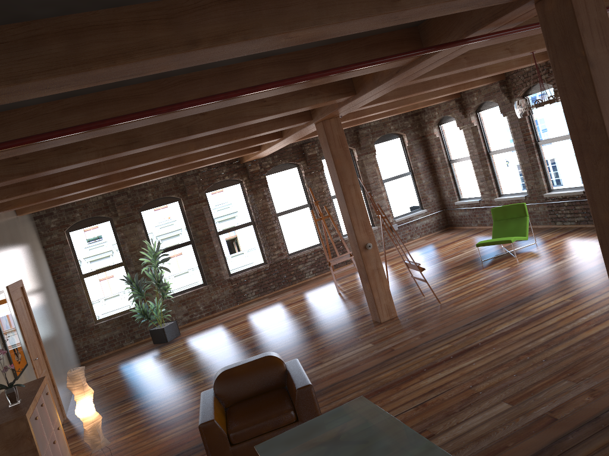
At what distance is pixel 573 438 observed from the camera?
3819 mm

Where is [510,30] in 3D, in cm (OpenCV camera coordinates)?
(167, -141, 428)

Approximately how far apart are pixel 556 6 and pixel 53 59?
313 cm

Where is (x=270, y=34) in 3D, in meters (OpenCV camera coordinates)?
(-0.18, -0.88, 2.73)

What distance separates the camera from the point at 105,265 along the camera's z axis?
36.7 ft

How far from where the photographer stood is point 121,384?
28.0 ft

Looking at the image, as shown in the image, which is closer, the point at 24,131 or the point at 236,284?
the point at 24,131

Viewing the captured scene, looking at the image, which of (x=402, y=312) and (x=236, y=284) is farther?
(x=236, y=284)

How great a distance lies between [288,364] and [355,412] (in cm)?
158

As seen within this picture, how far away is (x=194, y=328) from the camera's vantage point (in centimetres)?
1100

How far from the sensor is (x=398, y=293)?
910 centimetres

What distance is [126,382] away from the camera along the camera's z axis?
8.58m

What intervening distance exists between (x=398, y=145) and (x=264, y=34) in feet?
37.1

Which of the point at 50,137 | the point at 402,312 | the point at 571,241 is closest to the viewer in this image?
the point at 50,137

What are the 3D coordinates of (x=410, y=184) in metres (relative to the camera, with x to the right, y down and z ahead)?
(2.77, -0.50, 13.73)

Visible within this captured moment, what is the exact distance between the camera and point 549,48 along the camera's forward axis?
3.69 meters

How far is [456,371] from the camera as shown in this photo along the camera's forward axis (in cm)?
544

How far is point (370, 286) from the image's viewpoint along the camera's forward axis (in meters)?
7.70

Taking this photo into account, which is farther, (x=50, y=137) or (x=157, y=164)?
(x=157, y=164)

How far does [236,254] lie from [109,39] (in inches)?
388

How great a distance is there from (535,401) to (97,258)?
9.23m

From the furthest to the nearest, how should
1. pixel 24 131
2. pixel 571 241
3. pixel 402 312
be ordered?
1. pixel 571 241
2. pixel 402 312
3. pixel 24 131

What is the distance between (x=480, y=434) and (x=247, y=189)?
28.2 ft
